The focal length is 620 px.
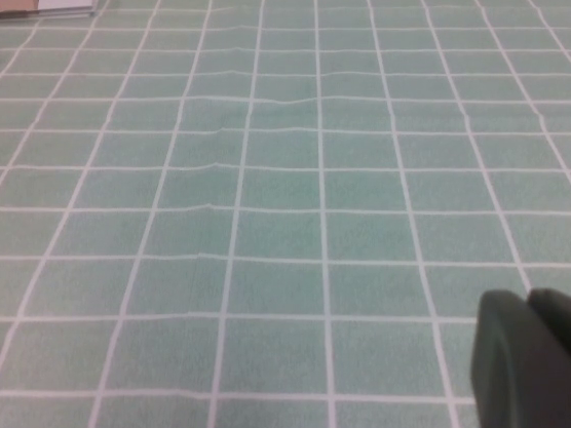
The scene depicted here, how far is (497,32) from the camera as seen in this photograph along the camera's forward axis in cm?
53.1

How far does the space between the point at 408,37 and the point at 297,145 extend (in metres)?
0.188

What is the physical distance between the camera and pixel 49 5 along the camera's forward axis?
0.572 meters

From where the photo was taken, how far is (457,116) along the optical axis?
1.400 ft

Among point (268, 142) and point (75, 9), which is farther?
point (75, 9)

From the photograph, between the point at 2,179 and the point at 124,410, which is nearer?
the point at 124,410

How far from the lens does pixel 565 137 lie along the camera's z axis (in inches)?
15.91

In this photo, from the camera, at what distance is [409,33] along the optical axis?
53.3 centimetres

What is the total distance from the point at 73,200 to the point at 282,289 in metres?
0.142

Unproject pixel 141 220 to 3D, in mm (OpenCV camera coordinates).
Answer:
(-81, 3, 346)

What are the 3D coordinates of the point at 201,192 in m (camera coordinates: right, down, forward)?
(-0.049, -0.013, 0.364)

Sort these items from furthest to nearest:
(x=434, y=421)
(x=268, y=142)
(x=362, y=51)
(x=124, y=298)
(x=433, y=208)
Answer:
(x=362, y=51)
(x=268, y=142)
(x=433, y=208)
(x=124, y=298)
(x=434, y=421)

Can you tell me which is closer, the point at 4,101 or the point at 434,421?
the point at 434,421

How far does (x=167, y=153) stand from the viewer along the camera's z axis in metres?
0.397

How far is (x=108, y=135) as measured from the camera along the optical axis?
414mm

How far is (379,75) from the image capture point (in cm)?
47.5

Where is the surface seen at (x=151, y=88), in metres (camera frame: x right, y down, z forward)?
(-0.100, -0.094, 0.465)

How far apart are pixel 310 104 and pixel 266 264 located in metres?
0.166

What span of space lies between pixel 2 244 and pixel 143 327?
104mm

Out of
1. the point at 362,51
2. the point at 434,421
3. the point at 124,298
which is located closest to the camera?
the point at 434,421

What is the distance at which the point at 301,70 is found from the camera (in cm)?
48.5

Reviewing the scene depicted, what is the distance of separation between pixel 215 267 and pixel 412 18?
13.64 inches

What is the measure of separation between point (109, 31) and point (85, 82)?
0.314 feet
